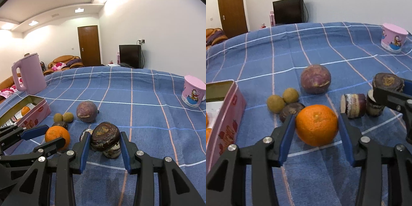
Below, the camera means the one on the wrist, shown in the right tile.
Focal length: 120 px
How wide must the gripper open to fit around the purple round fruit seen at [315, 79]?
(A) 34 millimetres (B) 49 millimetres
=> (B)
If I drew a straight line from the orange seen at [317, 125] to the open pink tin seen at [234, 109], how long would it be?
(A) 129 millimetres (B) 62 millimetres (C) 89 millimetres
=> (A)
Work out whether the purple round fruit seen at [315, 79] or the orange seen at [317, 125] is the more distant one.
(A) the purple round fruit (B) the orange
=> (A)
